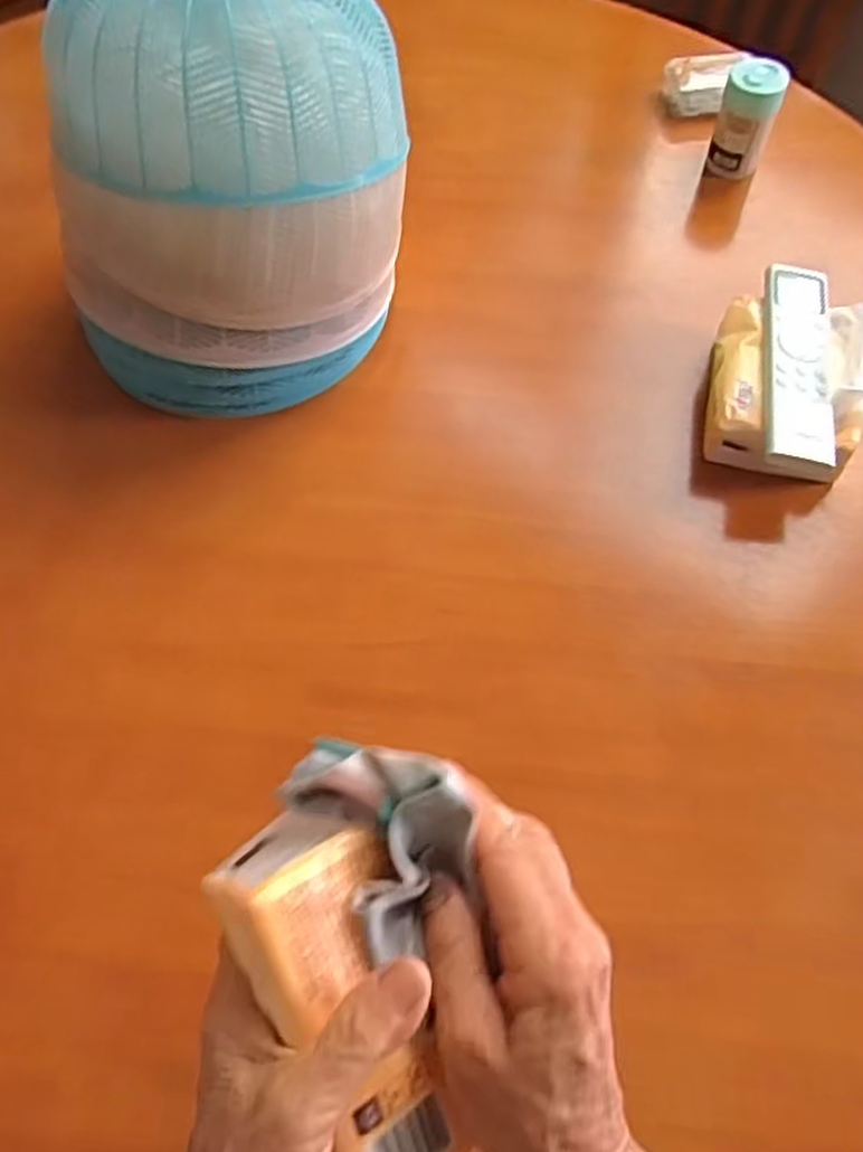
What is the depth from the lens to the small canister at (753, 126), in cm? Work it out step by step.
Edges: (766, 58), (725, 179)
True size across the line of sight ≈ 11.1 cm
Size in the image = √((766 - 725)² + (179 - 58)²) = 128 px
Focal length ≈ 840 px
Depth = focal length · true size / size in the image = 840 · 11.1 / 128 = 72.8 cm
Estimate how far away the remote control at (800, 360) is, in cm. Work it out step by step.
Edges: (792, 266), (801, 479)
True size across the line of sight ≈ 14.6 cm
Size in the image = √((801 - 792)² + (479 - 266)²) = 213 px
Depth = focal length · true size / size in the image = 840 · 14.6 / 213 = 57.6 cm
